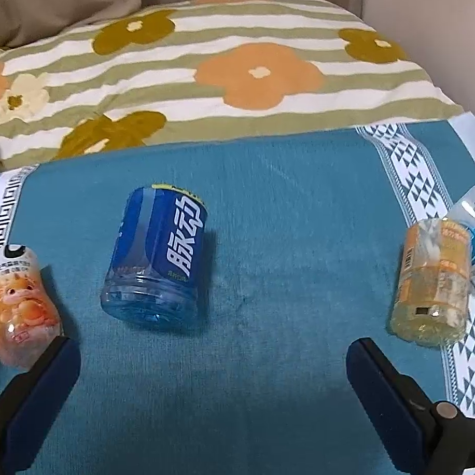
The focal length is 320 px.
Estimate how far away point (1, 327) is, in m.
0.184
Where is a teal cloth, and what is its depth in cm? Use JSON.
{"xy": [262, 416], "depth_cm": 19.7}
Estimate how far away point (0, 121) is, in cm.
68.9
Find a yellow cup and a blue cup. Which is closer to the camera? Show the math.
Yellow cup: at (433, 281), depth ≈ 17.2 cm
Blue cup: at (161, 255), depth ≈ 19.3 cm
Comparison: 17.2 < 19.3
Answer: yellow cup
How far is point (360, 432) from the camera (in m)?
0.183
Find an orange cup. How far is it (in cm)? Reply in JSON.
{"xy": [21, 307], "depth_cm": 19.1}
